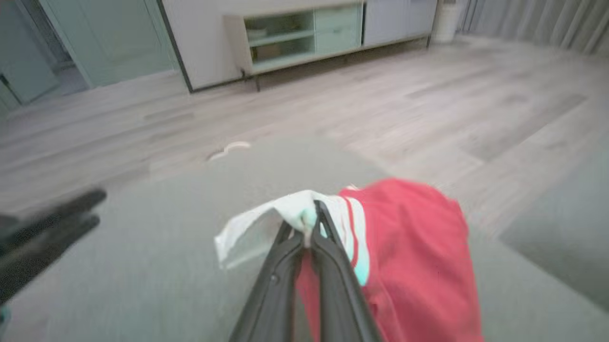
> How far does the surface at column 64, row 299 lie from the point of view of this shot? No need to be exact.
1 ft
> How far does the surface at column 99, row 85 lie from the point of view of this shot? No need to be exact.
8 ft
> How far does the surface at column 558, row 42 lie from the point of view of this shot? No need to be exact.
7 ft
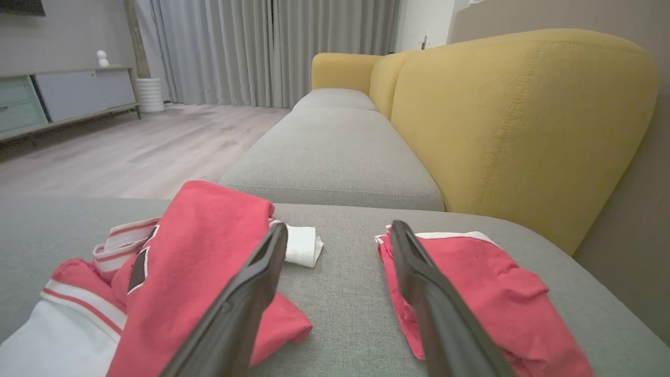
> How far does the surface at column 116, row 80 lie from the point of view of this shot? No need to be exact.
7 ft
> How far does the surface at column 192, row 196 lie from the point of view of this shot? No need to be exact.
1 ft
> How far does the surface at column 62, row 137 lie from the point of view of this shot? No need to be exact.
6 ft
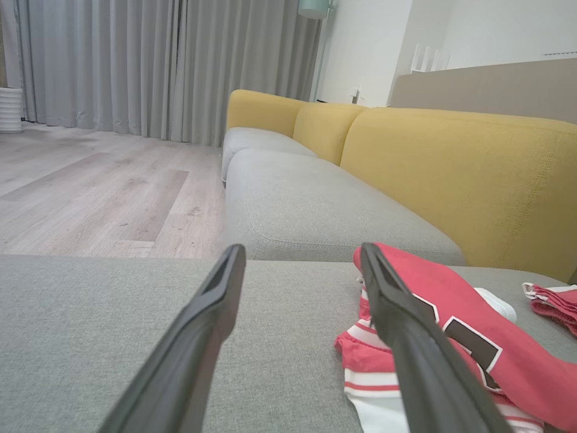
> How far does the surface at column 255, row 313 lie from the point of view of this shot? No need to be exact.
1 ft
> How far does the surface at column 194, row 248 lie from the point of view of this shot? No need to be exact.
4 ft
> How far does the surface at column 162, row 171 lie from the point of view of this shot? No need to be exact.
7 ft
